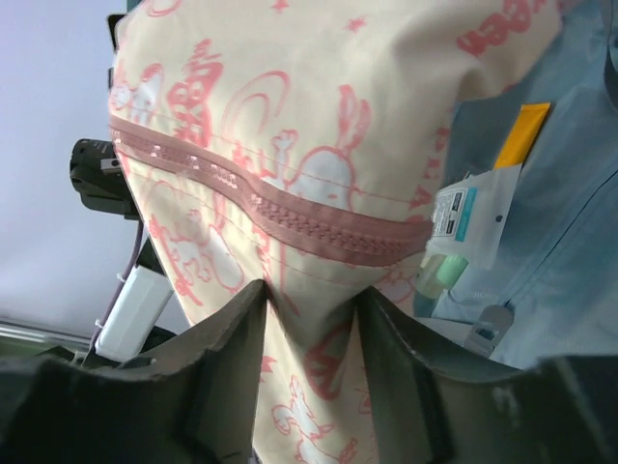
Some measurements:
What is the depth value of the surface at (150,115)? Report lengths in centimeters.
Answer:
Roughly 15.4 cm.
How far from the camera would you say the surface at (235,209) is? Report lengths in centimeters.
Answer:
Estimated at 13.7 cm.
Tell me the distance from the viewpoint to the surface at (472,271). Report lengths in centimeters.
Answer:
About 45.1 cm.
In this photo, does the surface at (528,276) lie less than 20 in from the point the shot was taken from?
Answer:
yep
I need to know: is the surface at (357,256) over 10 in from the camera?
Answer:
nope
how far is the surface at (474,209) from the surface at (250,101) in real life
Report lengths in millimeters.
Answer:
About 334 mm apart.
